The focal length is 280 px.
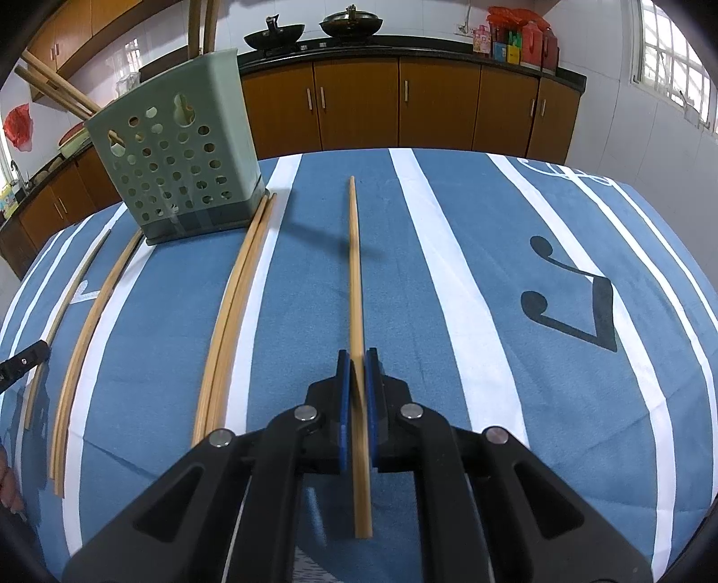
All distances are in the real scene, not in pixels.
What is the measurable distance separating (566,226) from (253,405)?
28.8 centimetres

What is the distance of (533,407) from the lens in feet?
0.35

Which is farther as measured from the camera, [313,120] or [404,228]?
[313,120]

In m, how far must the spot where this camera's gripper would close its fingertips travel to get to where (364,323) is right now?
0.03

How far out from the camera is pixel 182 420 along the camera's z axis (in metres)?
0.11

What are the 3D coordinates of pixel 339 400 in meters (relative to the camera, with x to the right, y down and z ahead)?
(-0.006, 0.033, 0.080)

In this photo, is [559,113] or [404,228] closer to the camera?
[404,228]

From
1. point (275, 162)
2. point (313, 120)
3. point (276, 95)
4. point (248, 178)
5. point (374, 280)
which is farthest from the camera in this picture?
point (313, 120)

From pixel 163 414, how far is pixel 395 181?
0.851ft

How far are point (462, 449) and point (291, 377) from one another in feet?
0.29

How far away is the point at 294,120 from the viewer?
3.508 ft

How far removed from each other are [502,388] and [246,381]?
12.8 cm

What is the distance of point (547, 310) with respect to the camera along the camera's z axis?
0.14 meters

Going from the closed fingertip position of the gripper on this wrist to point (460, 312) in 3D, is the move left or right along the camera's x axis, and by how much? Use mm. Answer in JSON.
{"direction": "right", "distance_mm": 57}

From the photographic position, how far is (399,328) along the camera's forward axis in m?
0.14

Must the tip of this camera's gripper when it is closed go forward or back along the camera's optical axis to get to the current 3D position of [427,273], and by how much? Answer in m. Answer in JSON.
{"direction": "forward", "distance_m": 0.038}

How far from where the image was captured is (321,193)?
0.24 meters

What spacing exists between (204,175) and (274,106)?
1152 millimetres

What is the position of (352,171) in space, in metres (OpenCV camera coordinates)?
(-0.006, -0.123, 0.262)

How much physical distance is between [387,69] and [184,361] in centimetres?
131.6

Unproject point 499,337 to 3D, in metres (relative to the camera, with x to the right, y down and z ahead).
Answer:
(0.077, 0.025, 0.135)

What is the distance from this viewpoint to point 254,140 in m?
1.11

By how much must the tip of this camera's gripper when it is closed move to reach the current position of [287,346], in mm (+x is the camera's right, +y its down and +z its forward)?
(-38, -8, 10)

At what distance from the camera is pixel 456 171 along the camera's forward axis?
0.862 feet

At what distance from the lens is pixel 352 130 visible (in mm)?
1152

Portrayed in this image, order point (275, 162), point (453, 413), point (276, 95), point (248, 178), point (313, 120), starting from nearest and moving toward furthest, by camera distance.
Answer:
point (453, 413), point (248, 178), point (275, 162), point (276, 95), point (313, 120)

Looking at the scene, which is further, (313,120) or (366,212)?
(313,120)
